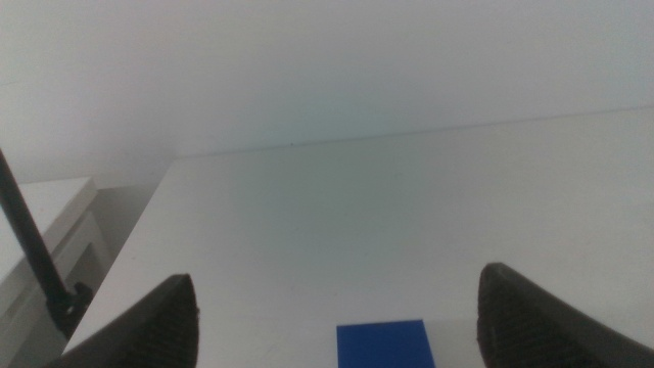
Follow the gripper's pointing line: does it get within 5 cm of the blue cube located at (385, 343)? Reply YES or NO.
NO.
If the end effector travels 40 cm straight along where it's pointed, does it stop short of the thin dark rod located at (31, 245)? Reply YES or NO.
NO.
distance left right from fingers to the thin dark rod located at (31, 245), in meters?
Left by 0.290 m.
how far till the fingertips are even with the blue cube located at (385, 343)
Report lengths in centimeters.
Around 10.9 cm.
